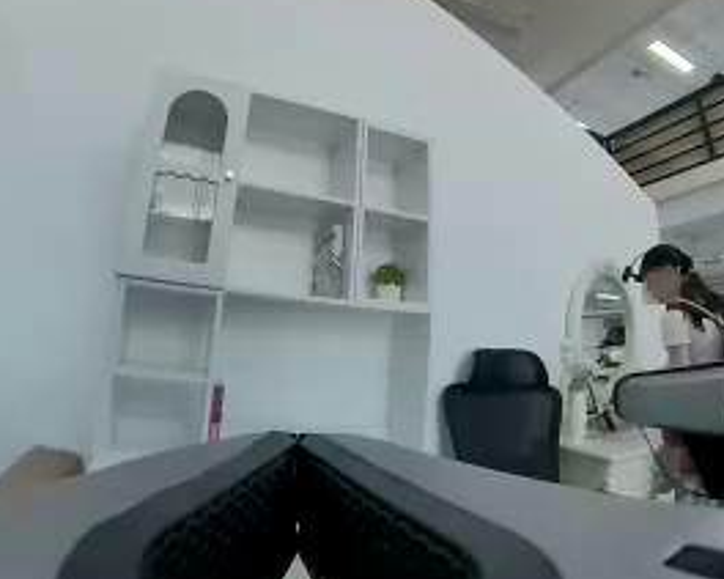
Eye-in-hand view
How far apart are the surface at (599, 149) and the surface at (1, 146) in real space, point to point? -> About 312 cm apart.
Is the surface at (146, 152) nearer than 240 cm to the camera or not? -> Yes.
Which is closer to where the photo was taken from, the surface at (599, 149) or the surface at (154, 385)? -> The surface at (154, 385) is the nearer one.
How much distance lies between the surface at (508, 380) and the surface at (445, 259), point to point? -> Close to 58 cm.
